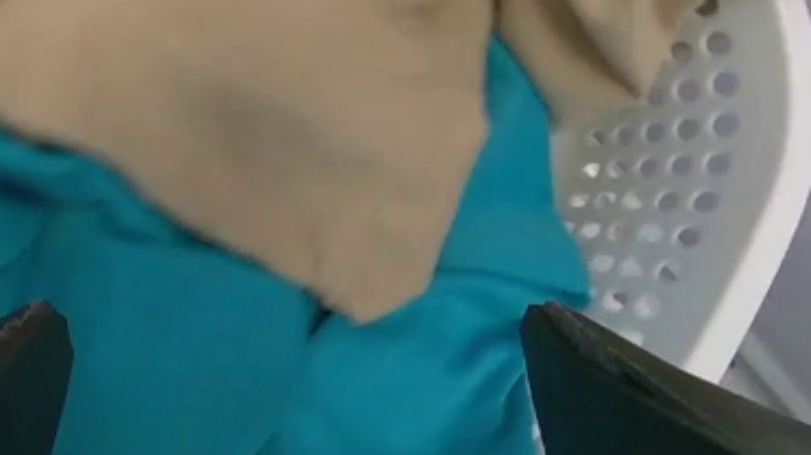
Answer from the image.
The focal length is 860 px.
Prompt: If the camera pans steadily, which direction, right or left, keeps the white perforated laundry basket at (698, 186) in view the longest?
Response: Right.

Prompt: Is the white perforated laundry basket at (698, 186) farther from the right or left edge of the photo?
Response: Left.

